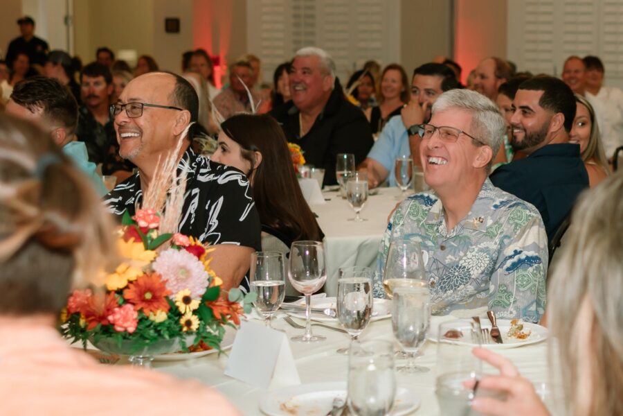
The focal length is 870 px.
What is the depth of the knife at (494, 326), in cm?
212.5
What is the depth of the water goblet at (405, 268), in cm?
223.6
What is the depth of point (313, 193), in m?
4.754
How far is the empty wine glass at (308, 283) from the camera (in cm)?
221.1
